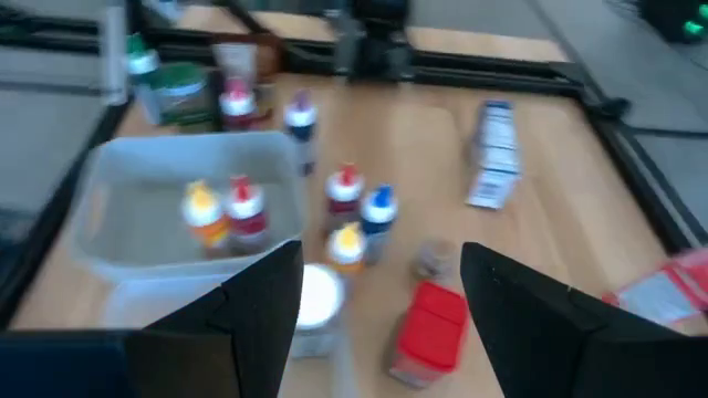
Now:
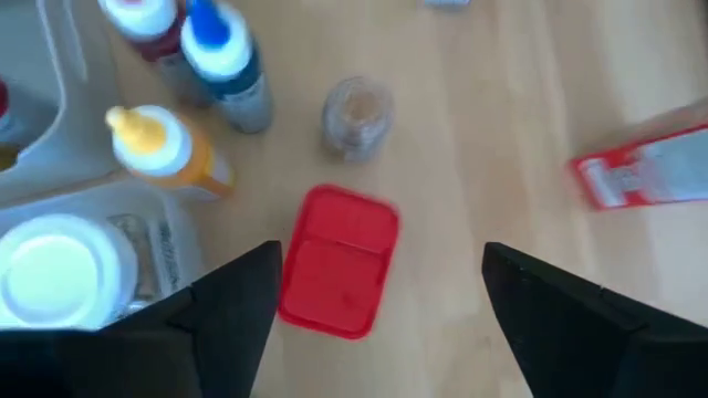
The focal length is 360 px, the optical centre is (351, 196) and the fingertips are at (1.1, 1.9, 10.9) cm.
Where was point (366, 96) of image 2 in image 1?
[445, 244]
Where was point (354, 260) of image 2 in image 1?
[444, 324]
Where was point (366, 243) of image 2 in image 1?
[452, 317]
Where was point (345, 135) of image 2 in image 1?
[432, 264]
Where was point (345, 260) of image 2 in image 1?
[439, 323]
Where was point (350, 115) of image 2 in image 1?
[436, 253]
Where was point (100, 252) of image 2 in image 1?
[338, 289]
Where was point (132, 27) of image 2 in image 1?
[340, 195]
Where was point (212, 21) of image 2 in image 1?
[387, 195]
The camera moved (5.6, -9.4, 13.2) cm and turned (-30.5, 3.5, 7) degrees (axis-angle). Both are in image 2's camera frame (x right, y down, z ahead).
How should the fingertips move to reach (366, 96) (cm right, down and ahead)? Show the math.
Match in image 1: (445, 244)
Lens distortion: small
Corrected for the turn = (445, 244) rotated by (30.5, -3.5, -7) degrees = (421, 33)
Disparity in y = 33 - 96 = -63 px
Pixels from centre = 33 - 196 = -163 px
Depth = (focal length * move down - pixels from centre * move ahead) / disparity = (360 * (-9.4) - (-163) * 13.2) / (-63) = (-3384 - (-2151.6)) / (-63) = -1232.4 / (-63) = 19.6 cm
Right of the camera = (x - centre x) * depth / focal length = (366 - 351) * 19.6 / 360 = 0.8 cm
Down from the camera = (y - centre y) * depth / focal length = (96 - 196) * 19.6 / 360 = -5.4 cm
From the fingertips = (right, down, depth) - fingertips = (0.8, -5.4, 19.6) - (1.1, 1.9, 10.9) = (-0.3, -7.3, 8.7) cm
Would the fingertips close on that exact spot? no
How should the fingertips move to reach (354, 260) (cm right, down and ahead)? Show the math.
Match in image 1: (444, 324)
Lens distortion: small
Corrected for the turn = (444, 324) rotated by (30.5, -3.5, -7) degrees = (420, 116)
Disparity in y = 116 - 260 = -144 px
Pixels from centre = 116 - 196 = -80 px
Depth = (focal length * move down - pixels from centre * move ahead) / disparity = (360 * (-9.4) - (-80) * 13.2) / (-144) = (-3384 - (-1056)) / (-144) = -2328 / (-144) = 16.2 cm
Right of the camera = (x - centre x) * depth / focal length = (354 - 351) * 16.2 / 360 = 0.1 cm
Down from the camera = (y - centre y) * depth / focal length = (260 - 196) * 16.2 / 360 = 2.9 cm
From the fingertips = (right, down, depth) - fingertips = (0.1, 2.9, 16.2) - (1.1, 1.9, 10.9) = (-1.0, 1.0, 5.3) cm
Would the fingertips close on that exact spot? no
